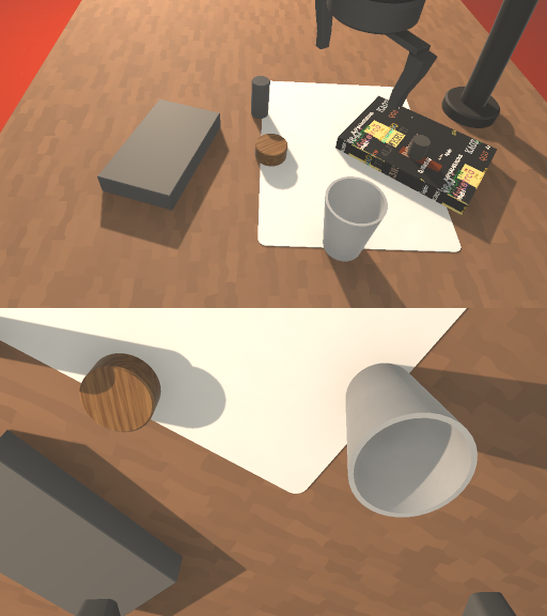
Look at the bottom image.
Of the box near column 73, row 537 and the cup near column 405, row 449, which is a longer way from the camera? the box
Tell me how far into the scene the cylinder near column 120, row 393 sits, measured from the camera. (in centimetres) 28.7 centimetres
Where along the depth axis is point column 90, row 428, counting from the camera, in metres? 0.330 metres
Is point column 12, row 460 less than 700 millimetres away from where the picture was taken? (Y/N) Y
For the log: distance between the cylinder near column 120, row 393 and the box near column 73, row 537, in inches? 5.1 inches
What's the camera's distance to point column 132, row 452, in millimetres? 341 millimetres
